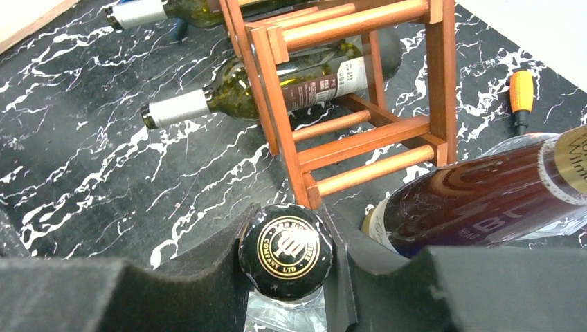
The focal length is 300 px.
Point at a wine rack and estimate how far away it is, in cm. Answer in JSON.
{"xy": [322, 23], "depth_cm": 17.8}
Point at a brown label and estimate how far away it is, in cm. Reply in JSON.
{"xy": [571, 143], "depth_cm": 11.5}
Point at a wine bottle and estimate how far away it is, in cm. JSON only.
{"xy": [129, 14], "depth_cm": 35.9}
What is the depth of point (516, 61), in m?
0.458
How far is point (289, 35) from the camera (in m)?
0.174
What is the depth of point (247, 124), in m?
0.412
